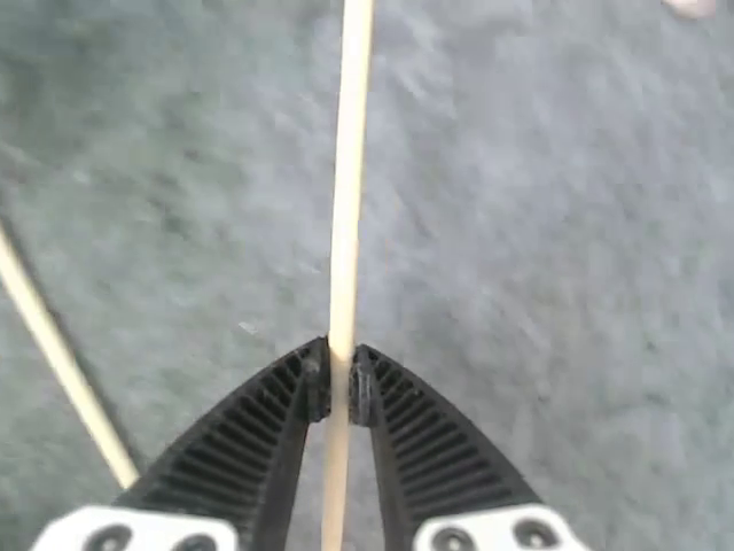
Q: When you look at this photo, can you tell me which of the two, the spot at pixel (156, 139) or the spot at pixel (274, 377), is positioned farther away from the camera that took it?
A: The spot at pixel (156, 139).
Q: Is the camera more than 100 millimeters away from the spot at pixel (255, 74)?
A: Yes.
Q: Measure the straight-line distance from the spot at pixel (494, 294) to the spot at pixel (626, 452). Give it in mm.
A: Approx. 86 millimeters.
Q: Range to the spot at pixel (626, 452), in mm?
A: Approx. 208 millimeters.
Q: What's the length of the vector from the spot at pixel (281, 196) to the spot at pixel (274, 377), in mm?
A: Approx. 81 millimeters.
